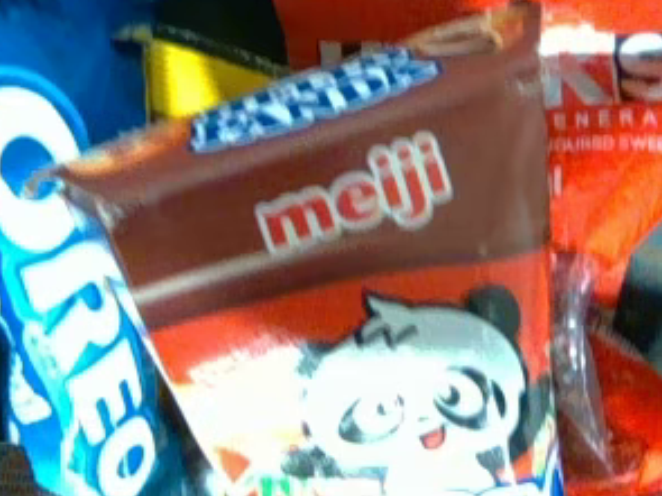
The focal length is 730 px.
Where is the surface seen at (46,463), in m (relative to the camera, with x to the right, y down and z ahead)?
(-0.058, 0.044, 0.154)

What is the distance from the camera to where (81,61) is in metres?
0.14

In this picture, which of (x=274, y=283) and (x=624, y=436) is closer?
(x=274, y=283)

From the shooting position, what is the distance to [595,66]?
16.8cm

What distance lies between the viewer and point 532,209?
0.333ft

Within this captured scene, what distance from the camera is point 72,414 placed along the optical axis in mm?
148

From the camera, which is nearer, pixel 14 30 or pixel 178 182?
pixel 178 182

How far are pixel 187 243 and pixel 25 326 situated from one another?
59mm

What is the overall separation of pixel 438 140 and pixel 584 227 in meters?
0.08

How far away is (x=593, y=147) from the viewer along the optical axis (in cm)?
16.1

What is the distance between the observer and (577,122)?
0.536 ft

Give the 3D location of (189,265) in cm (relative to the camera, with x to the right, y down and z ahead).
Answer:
(-1.9, 0.2, 10.3)

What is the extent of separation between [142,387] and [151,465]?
20 millimetres

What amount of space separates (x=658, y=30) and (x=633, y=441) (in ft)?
0.33

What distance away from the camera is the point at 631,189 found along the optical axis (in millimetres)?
162

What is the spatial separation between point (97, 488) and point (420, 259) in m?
0.10

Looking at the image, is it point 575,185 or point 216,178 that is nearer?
point 216,178

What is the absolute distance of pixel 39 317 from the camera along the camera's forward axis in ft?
0.47

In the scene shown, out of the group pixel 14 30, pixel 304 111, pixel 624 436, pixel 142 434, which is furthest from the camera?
pixel 624 436

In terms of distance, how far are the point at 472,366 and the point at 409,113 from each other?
38 millimetres

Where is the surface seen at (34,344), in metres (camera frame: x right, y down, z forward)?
(-0.057, 0.019, 0.144)

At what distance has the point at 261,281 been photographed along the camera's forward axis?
0.341 ft

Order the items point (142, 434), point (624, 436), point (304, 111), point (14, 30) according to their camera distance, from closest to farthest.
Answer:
point (304, 111) → point (14, 30) → point (142, 434) → point (624, 436)
